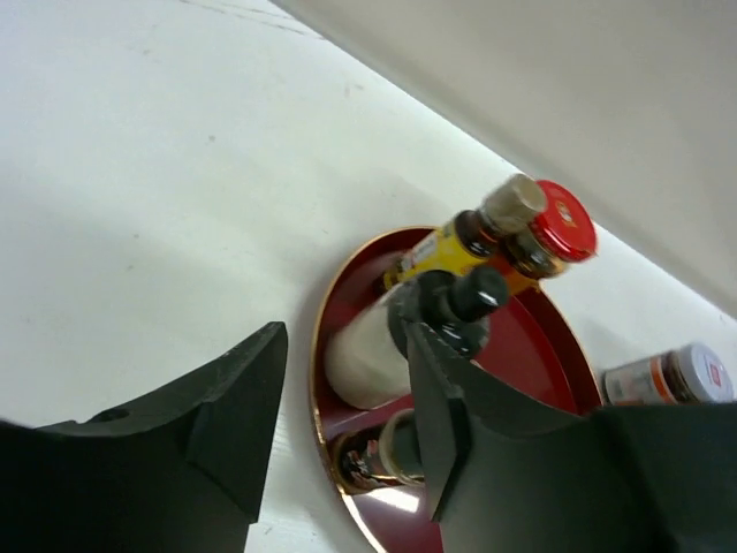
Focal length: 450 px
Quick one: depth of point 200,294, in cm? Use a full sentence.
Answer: The camera sees point 200,294 at a depth of 30.4 cm.
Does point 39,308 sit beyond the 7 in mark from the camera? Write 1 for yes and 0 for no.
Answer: 1
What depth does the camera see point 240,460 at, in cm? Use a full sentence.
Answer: Point 240,460 has a depth from the camera of 9.6 cm.
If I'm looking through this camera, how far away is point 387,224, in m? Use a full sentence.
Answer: The range from the camera to point 387,224 is 0.424 m.
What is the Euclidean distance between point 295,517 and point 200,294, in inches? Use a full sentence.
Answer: From point 295,517 to point 200,294 it is 6.1 in.
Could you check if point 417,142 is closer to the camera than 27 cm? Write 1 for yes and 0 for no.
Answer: 0
